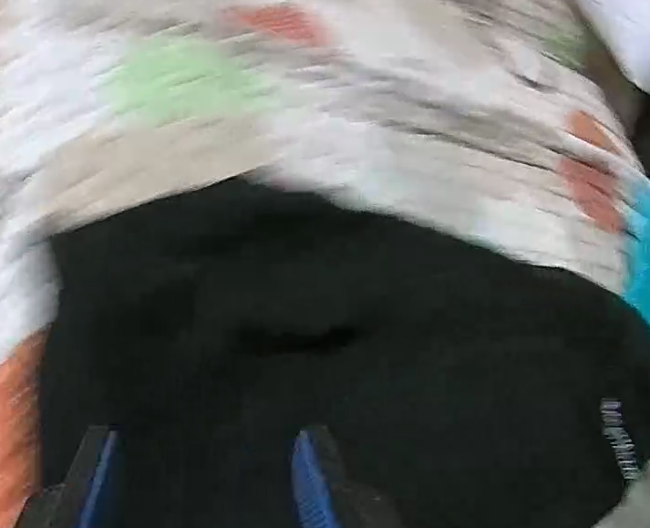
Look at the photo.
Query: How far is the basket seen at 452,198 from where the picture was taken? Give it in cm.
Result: I don't see the basket anywhere in the frame.
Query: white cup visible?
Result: no
